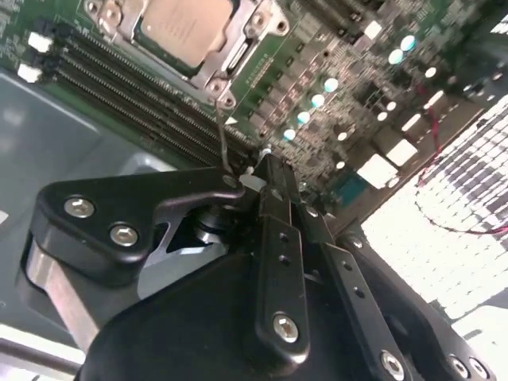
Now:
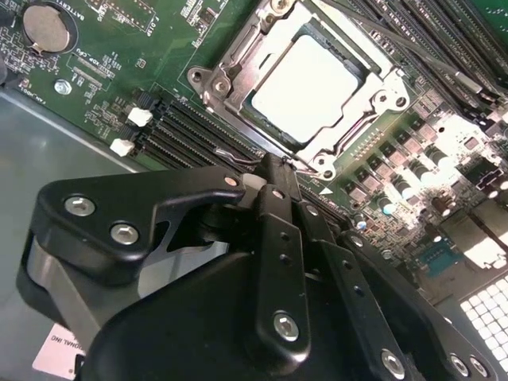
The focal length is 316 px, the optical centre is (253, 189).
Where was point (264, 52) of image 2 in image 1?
out of view
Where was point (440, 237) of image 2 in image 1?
[342, 163]
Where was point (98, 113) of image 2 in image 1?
[11, 46]
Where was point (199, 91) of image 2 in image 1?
[97, 22]
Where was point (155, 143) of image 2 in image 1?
[65, 74]
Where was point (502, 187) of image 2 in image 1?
[388, 108]
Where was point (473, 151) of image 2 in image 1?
[360, 75]
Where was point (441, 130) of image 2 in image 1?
[326, 54]
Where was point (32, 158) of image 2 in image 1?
out of view
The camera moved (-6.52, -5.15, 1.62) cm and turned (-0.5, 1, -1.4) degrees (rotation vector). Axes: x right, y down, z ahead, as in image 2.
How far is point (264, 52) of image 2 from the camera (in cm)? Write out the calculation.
Match in image 1: out of view, so can't triangulate
Depth ≈ 15.1 cm
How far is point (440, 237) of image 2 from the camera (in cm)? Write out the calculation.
Match in image 1: (342, 163)
Lens distortion: small
Without the rotation = (342, 163) rotated by (0.5, -1, 1.4) degrees = (337, 162)
Shift in x = 337 - 440 = -103 px
Pixels from centre = 337 - 253 = 84 px
Depth = (focal length × move right - pixels from centre × move ahead) / shift = (316 × (-6.52) - 84 × 1.62) / (-103) = (-2060.32 - 136.08) / (-103) = -2196.4 / (-103) = 21.3 cm
